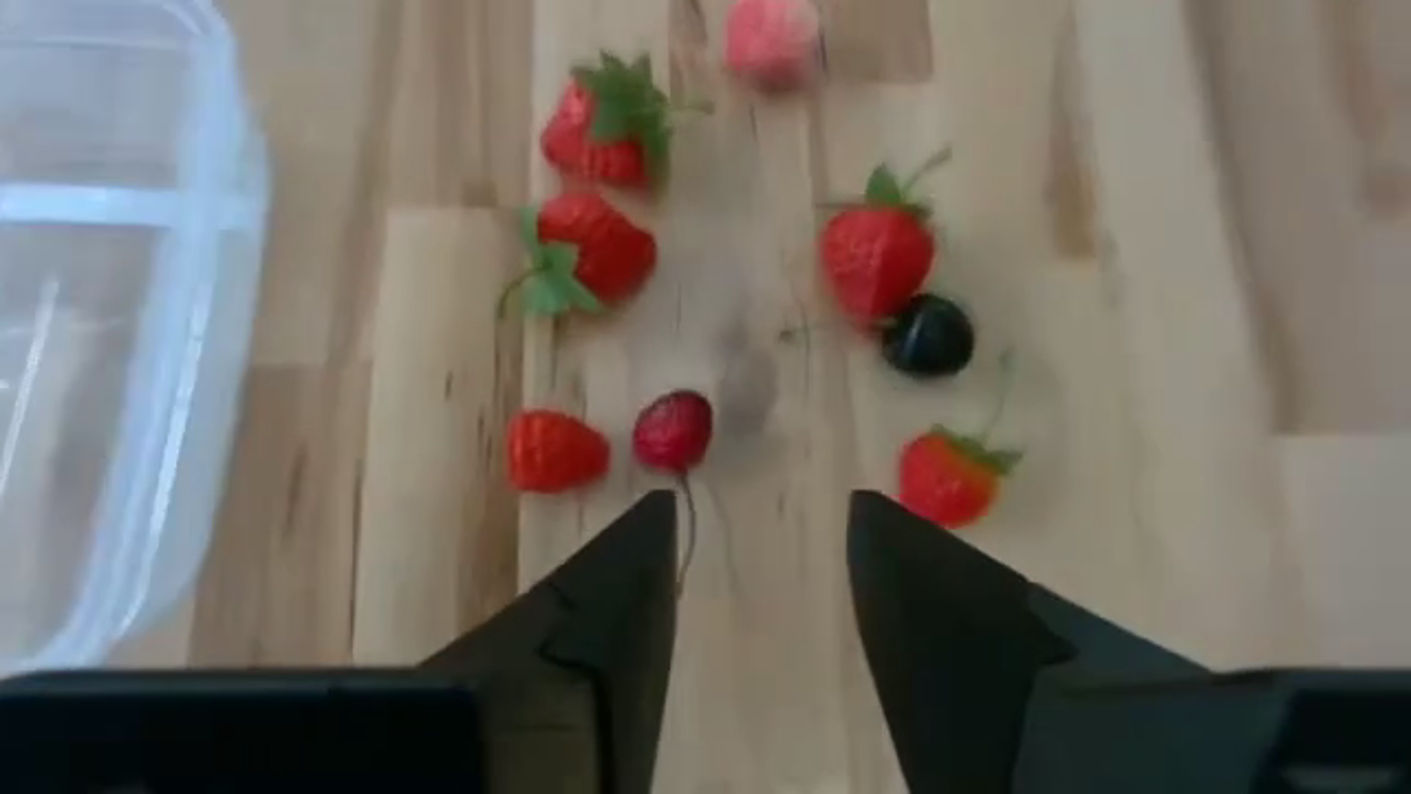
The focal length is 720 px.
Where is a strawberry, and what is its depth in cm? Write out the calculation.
Position in the image: (878, 252)
Edges: (858, 198), (933, 264)
Size in pixels = sqrt((933 - 858)**2 + (264 - 198)**2) = 100 px
Physical size ~ 2.8 cm
Distance from the camera = focal length * physical size / size in pixels = 720 * 2.8 / 100 = 20.2 cm
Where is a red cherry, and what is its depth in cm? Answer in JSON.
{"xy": [671, 431], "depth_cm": 19.7}
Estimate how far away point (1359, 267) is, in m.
0.226
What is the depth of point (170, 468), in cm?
15.8
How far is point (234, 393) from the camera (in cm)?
20.4
